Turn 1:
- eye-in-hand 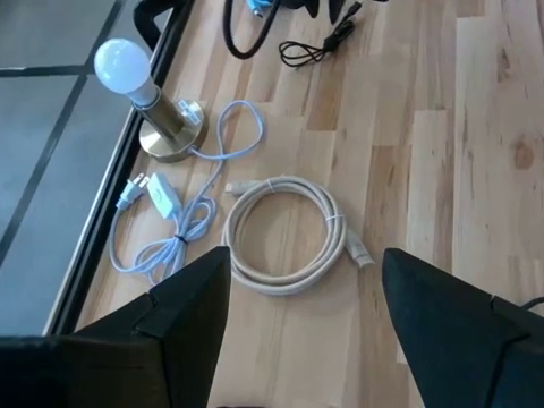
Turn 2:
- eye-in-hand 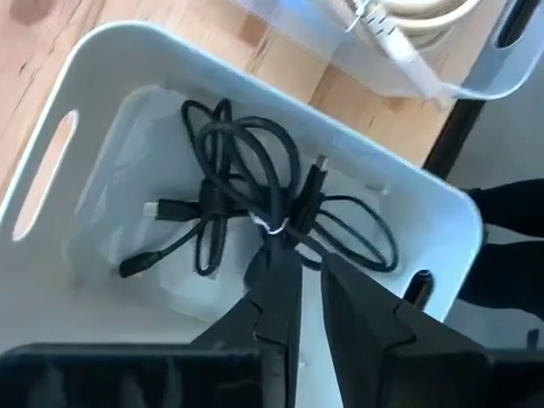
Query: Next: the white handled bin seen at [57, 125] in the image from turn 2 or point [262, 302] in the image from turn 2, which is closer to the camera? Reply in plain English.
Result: Pretty sure it's point [262, 302] in the image from turn 2.
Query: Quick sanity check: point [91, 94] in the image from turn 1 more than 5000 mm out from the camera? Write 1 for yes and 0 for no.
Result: 0
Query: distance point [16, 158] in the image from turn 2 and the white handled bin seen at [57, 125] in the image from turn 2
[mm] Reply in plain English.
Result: Around 85 mm, point to point.
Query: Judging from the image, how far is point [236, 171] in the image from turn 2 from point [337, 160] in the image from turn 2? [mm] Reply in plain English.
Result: It's about 59 mm.
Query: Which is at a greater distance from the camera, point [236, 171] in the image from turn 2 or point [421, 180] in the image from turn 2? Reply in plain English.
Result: Point [236, 171] in the image from turn 2, by depth.
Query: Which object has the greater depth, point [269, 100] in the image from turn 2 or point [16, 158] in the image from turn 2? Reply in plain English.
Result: Point [16, 158] in the image from turn 2 is farther.
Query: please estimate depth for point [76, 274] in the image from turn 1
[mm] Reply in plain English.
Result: About 455 mm.
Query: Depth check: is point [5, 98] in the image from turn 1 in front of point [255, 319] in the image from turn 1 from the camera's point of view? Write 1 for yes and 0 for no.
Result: 0
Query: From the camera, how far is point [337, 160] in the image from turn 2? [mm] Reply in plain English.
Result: Roughly 205 mm from the viewpoint.
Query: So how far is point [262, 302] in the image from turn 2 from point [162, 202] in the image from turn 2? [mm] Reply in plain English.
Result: Close to 150 mm.
